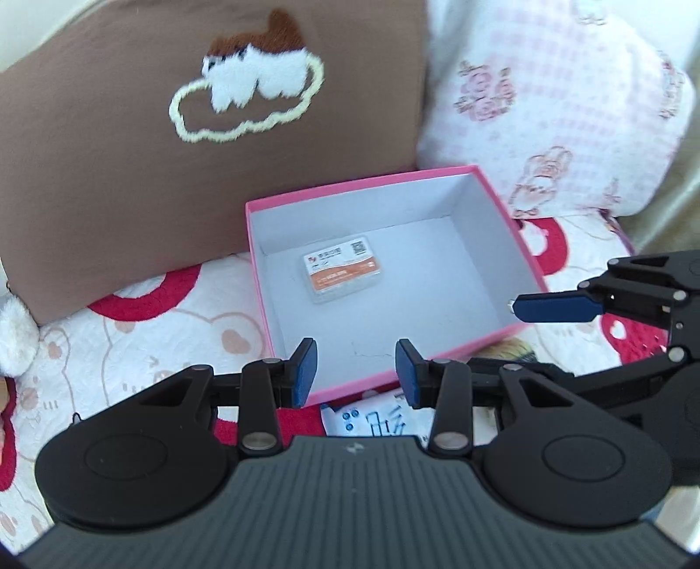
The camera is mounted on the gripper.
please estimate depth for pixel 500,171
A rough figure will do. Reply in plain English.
It's 16in away.
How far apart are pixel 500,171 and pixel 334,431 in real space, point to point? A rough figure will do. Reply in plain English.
Close to 15in.
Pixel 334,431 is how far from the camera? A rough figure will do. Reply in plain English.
It's roughly 12in from the lens.
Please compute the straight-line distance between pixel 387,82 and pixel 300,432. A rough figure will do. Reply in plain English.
Roughly 15in in a straight line.
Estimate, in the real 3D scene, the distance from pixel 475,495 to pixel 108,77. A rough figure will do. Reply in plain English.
16in
